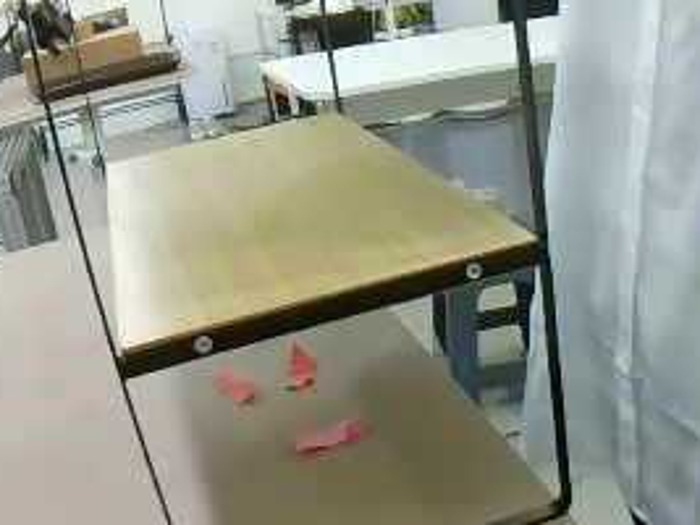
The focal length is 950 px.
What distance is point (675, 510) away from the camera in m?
0.583

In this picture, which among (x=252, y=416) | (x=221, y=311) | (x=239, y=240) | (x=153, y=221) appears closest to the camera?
(x=221, y=311)

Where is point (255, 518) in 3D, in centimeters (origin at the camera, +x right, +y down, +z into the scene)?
(-5.9, 15.2, 55.1)

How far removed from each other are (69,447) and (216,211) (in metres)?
0.225

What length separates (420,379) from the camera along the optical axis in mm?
680

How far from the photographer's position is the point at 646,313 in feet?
1.879

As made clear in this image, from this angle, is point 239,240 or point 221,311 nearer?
point 221,311

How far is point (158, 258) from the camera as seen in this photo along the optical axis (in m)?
0.515

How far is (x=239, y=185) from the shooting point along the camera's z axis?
0.627 m

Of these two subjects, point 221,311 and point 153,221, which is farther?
point 153,221

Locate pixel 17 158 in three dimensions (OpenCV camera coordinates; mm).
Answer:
(-900, -285, 2435)

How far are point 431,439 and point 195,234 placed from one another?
0.201m

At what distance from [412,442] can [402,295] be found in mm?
197

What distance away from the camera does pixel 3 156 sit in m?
2.469

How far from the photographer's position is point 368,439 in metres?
0.610

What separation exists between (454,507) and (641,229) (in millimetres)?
204

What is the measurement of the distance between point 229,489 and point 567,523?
216 millimetres

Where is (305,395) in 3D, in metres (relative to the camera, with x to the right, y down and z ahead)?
(-0.034, 0.096, 0.687)

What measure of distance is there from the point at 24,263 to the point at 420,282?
31.64 inches

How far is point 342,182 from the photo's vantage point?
58.8cm

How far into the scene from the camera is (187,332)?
410mm

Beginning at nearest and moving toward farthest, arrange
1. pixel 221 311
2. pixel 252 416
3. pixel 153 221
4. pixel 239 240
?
pixel 221 311
pixel 239 240
pixel 153 221
pixel 252 416
